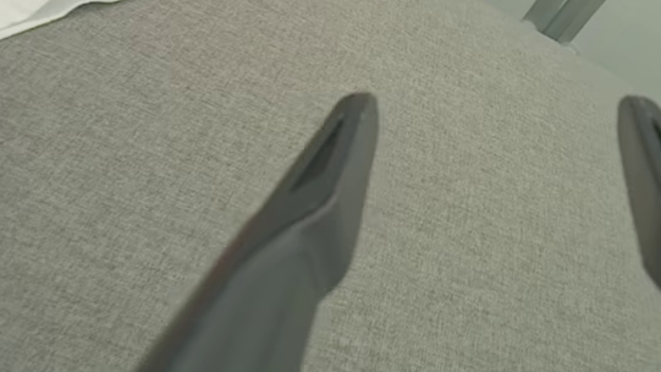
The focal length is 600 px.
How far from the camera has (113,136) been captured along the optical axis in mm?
235

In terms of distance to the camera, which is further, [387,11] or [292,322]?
[387,11]

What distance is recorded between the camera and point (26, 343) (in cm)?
19.1

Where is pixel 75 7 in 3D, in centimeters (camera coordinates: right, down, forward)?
(-10.1, -7.2, 25.8)

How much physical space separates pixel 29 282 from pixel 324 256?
5.62 inches

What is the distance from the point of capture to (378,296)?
0.231 metres

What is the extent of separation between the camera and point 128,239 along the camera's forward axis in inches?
8.45

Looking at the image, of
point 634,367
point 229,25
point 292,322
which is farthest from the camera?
point 229,25

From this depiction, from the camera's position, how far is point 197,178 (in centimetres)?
23.5

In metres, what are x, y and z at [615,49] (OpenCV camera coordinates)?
(0.374, -0.176, 0.718)

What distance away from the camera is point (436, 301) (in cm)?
23.7

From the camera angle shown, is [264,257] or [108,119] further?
[108,119]

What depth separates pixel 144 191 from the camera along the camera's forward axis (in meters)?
0.226

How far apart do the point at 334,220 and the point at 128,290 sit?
5.42 inches

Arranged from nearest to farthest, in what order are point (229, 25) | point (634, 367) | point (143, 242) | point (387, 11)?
point (143, 242), point (634, 367), point (229, 25), point (387, 11)

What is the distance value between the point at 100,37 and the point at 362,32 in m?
0.127

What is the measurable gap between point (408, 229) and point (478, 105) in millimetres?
103

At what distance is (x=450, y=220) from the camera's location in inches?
10.34

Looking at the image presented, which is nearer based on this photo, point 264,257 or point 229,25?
point 264,257

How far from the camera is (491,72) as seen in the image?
0.348 m

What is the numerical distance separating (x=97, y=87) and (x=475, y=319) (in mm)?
169

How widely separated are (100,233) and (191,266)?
0.096 ft

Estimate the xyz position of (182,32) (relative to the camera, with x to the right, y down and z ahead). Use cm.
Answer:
(-6.4, -6.8, 27.6)
